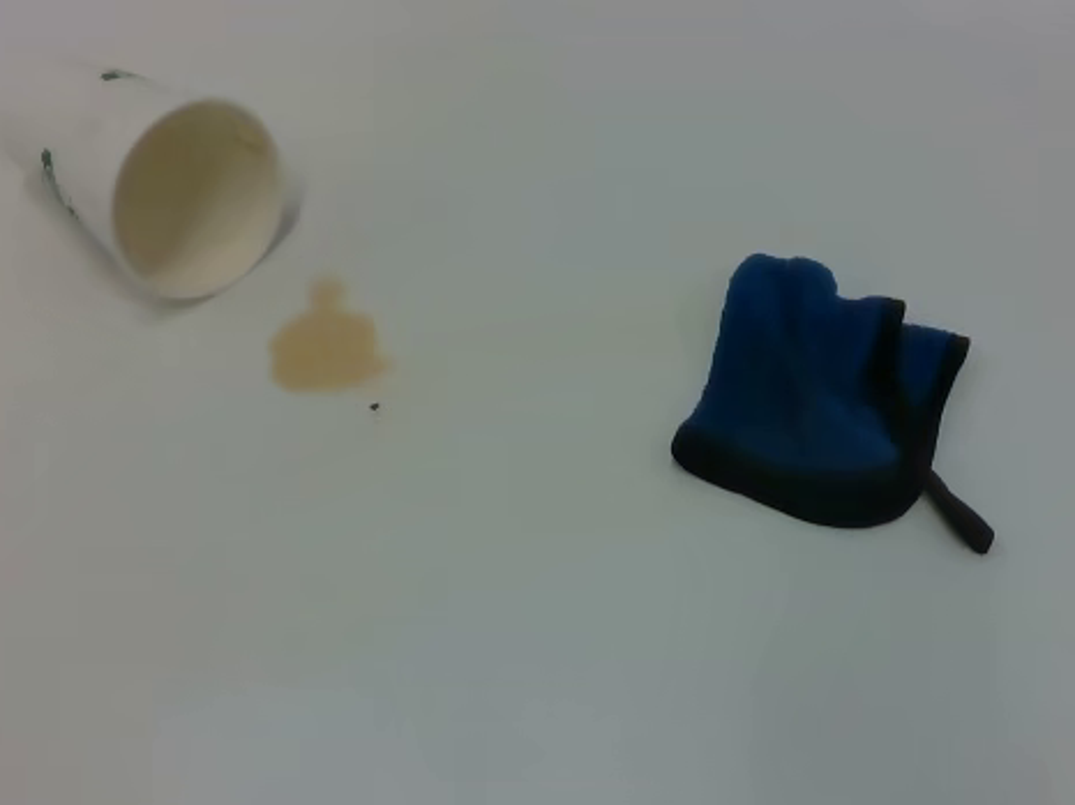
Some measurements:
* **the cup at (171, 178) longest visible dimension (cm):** 12.9
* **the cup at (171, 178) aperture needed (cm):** 7.7
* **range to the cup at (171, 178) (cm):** 62.5
